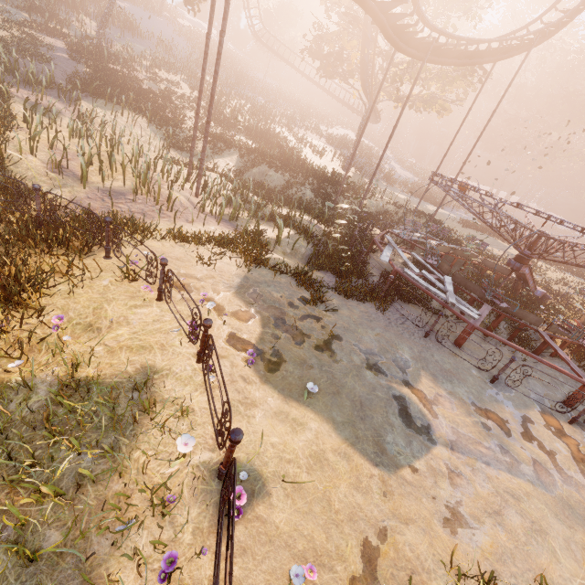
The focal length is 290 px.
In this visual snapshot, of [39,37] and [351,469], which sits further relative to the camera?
[39,37]

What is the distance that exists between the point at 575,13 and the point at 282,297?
2508 cm

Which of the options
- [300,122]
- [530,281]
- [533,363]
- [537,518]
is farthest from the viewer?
[300,122]

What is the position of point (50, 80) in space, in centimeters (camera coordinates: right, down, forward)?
(-1240, -1085, 1500)

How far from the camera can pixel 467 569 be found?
381cm

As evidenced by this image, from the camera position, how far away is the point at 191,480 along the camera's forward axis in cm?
367

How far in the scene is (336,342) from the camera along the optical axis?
7.22 m

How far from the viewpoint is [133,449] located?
378cm

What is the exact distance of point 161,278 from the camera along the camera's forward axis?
607 centimetres

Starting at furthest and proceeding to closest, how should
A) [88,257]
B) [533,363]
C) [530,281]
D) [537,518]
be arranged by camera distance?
[530,281]
[533,363]
[88,257]
[537,518]

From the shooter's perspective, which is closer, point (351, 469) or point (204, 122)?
point (351, 469)

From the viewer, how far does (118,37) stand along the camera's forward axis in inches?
885

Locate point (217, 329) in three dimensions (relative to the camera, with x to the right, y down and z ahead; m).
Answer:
(-1.59, 0.78, 6.17)

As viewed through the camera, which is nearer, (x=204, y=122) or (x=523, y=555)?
(x=523, y=555)

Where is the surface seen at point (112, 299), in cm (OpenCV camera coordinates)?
(-365, 14, 594)

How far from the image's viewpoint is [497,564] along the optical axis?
397cm

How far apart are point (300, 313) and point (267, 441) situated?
3.77 metres

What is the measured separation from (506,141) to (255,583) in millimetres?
69423

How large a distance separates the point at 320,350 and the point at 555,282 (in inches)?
889

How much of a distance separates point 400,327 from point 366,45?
24.4m

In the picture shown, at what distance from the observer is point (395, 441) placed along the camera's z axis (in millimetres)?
5266

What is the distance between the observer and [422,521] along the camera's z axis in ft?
13.8

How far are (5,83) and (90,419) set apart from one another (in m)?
18.0
